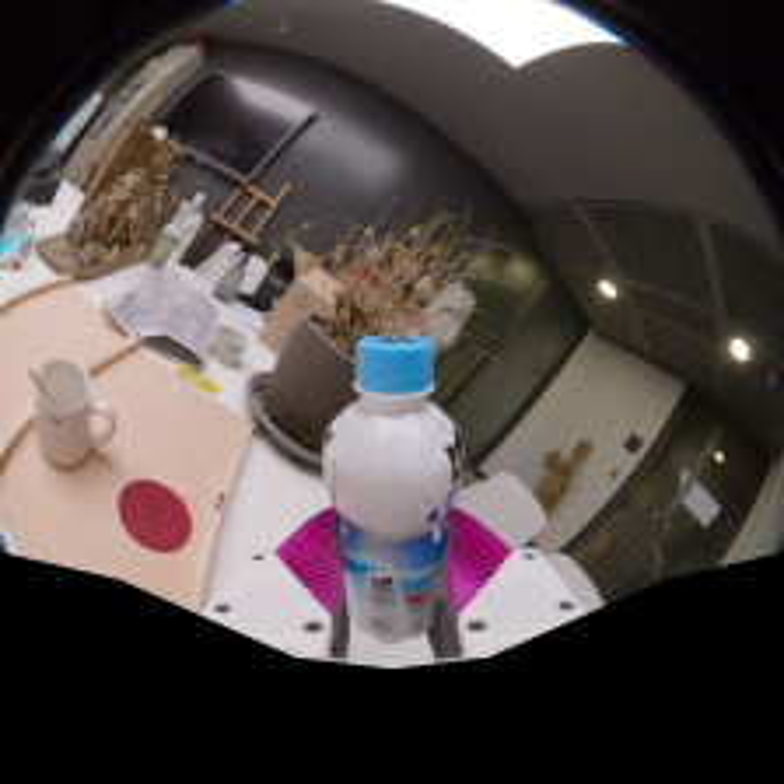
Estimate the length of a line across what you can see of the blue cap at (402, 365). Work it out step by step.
True span ≈ 2.5 cm
Edges: (355, 365), (432, 365)
Apparent span = 432 - 355 = 77 px
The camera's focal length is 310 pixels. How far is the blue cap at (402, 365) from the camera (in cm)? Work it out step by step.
Distance from the camera = focal length × true span / apparent span = 310 × 2.5 / 77 = 10.1 cm
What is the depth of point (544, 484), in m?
2.92
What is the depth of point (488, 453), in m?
4.07
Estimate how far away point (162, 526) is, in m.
0.22
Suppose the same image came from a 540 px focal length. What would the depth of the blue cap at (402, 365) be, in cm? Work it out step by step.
Distance from the camera = focal length × true span / apparent span = 540 × 2.5 / 77 = 17.5 cm
